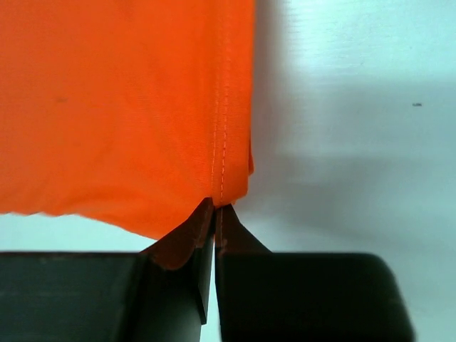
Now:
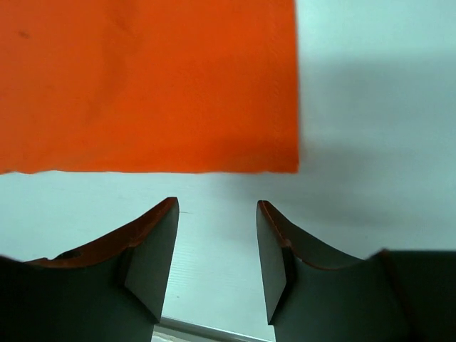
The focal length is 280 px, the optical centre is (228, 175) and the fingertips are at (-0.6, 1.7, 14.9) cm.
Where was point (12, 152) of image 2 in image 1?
[41, 196]
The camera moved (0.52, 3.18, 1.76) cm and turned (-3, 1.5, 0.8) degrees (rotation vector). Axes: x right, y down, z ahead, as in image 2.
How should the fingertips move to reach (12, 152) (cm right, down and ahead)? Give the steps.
Same point in image 1: (41, 196)
Lens distortion: small
With the camera's turn undone = (41, 196) rotated by (3, -1.5, -0.8) degrees = (31, 184)
Disparity in y = 184 − 152 = 32 px
Pixels from centre = 184 − 175 = 9 px
Depth = (focal length × move down − pixels from centre × move ahead) ÷ disparity = (280 × 3.18 − 9 × 1.76) ÷ 32 = (890.4 − 15.84) ÷ 32 = 874.56 ÷ 32 = 27.3 cm
Right of the camera ≈ -21.4 cm
Down from the camera ≈ -2.3 cm
From the fingertips = (right, down, depth) − fingertips = (-21.4, -2.3, 27.3) − (-0.6, 1.7, 14.9) = (-20.8, -4.0, 12.4) cm
Between the fingers? no
